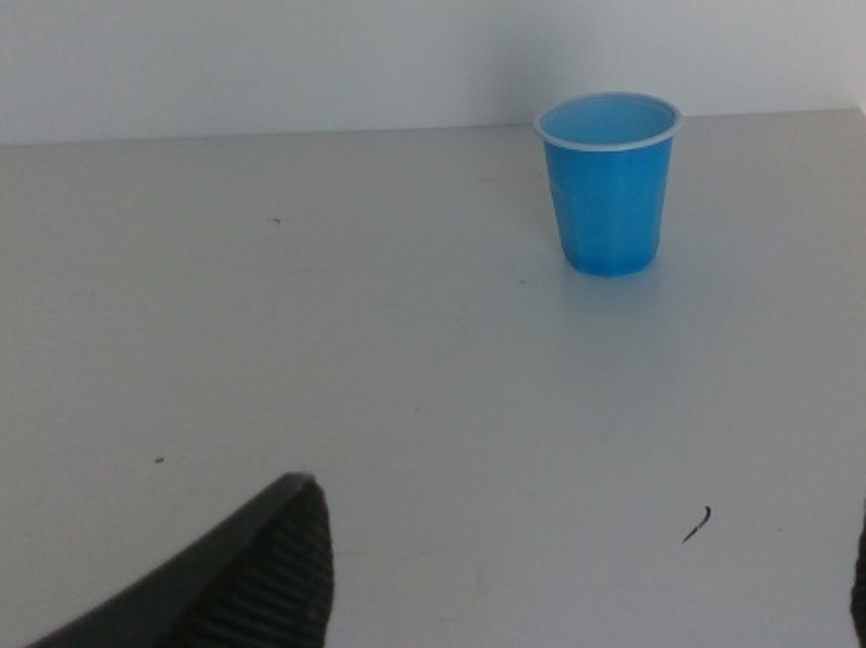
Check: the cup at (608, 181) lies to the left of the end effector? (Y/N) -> N
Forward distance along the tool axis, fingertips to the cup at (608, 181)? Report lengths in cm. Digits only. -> 30.0
